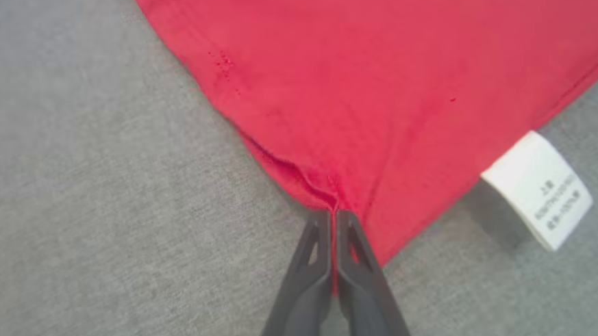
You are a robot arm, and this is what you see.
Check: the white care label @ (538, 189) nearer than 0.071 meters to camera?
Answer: No
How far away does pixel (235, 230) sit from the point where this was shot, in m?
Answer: 0.126 meters
